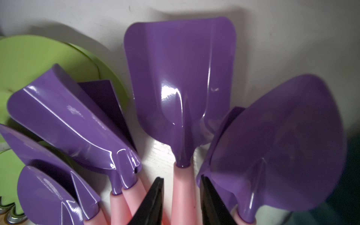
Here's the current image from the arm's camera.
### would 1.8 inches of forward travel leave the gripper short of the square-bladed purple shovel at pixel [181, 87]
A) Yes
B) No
B)

